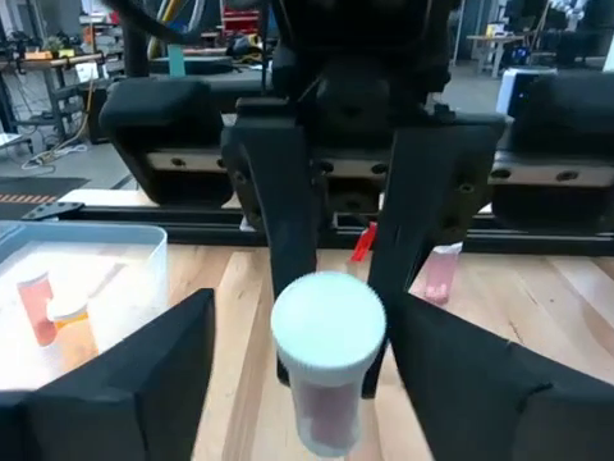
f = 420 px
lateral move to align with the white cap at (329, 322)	Right: 4 millimeters
